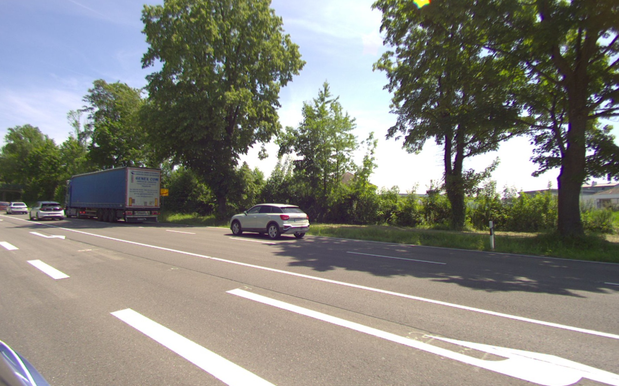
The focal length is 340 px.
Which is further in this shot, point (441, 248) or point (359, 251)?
point (441, 248)

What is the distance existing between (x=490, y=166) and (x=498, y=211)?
5143mm

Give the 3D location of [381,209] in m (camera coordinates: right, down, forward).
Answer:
(5.53, 1.28, 26.68)

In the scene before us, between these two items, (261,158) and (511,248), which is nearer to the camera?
(511,248)

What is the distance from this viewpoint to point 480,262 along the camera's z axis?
9.05 metres

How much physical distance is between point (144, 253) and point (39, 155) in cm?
8574

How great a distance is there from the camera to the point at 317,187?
26735mm

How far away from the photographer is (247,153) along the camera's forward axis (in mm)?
26248

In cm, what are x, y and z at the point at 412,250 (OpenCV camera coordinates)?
(342, 187, 1154)

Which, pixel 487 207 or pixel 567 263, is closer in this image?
pixel 567 263

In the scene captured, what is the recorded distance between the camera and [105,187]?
26686mm

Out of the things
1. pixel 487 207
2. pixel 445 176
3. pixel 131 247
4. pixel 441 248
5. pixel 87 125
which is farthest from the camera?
pixel 87 125

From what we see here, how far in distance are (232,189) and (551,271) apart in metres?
21.4

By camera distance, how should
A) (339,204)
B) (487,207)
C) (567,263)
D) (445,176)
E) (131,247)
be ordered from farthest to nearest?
(339,204)
(487,207)
(445,176)
(131,247)
(567,263)

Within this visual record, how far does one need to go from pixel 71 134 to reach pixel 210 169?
53123 mm

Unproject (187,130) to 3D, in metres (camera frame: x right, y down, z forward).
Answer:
(-9.02, -4.50, 25.14)

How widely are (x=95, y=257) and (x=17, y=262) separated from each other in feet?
5.62

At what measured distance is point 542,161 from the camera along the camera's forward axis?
13.9 metres

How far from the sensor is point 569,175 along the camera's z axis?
13.4 metres

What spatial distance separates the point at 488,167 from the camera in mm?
20976

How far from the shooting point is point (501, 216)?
946 inches

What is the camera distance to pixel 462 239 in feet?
50.0

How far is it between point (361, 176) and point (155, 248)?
17633mm
